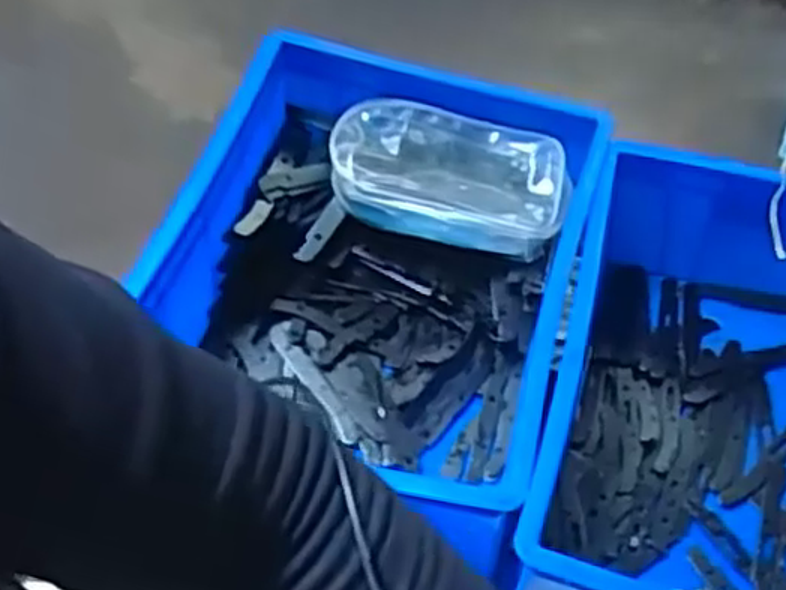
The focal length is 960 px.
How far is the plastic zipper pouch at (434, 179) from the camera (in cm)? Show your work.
Edges: (328, 148), (566, 206)
Real size ≈ 20.5 cm
Size in pixels = sqrt((566 - 328)^2 + (206 - 148)^2) = 245 px
Distance from the camera = focal length * real size / size in pixels = 960 * 20.5 / 245 = 80.3 cm
